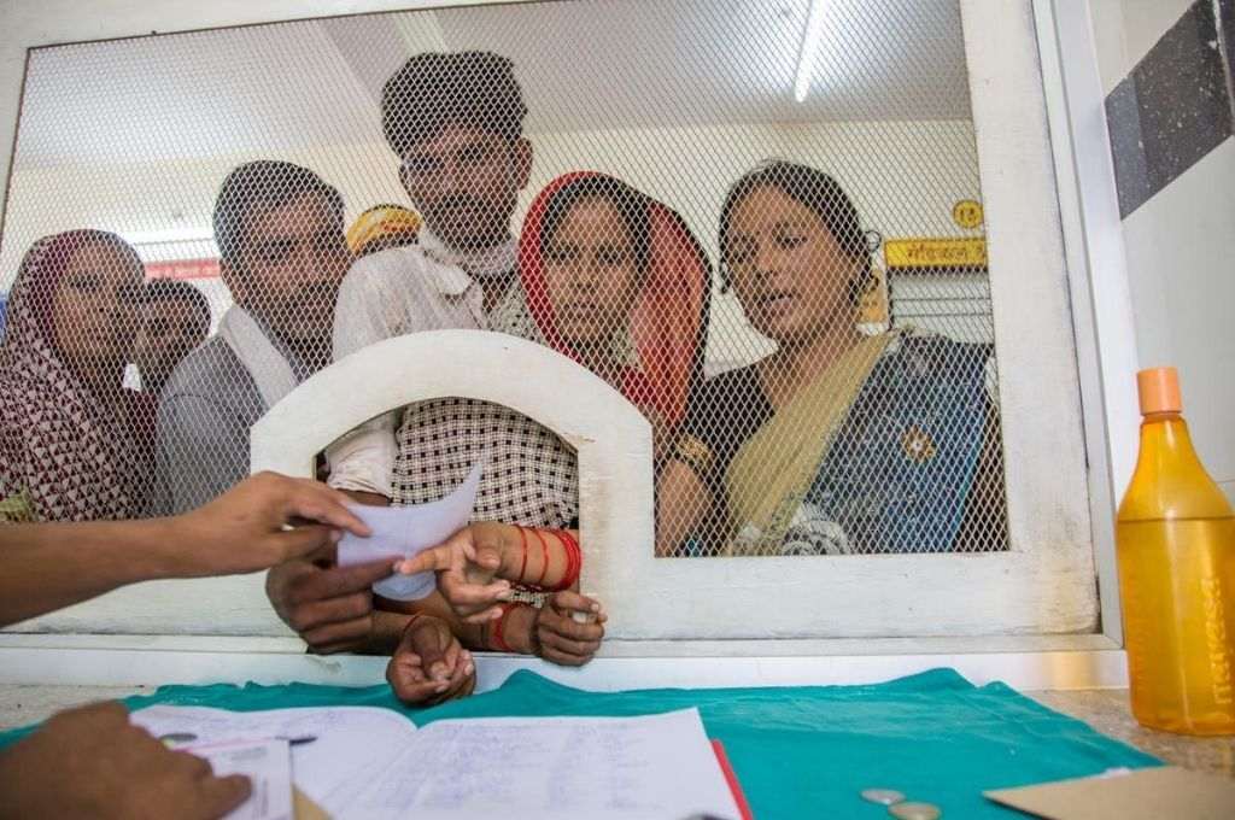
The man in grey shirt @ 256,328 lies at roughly four feet from the camera.
